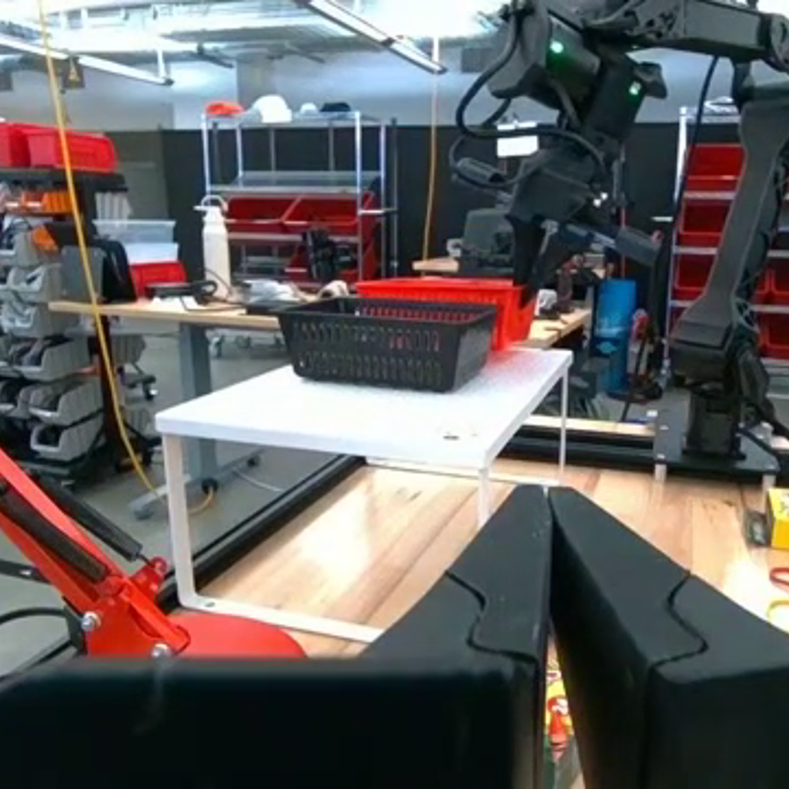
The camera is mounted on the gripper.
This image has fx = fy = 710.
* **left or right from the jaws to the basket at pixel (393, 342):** left
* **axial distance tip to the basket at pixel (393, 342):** 40 centimeters
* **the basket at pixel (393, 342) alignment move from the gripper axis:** left: 8 centimeters / down: 8 centimeters
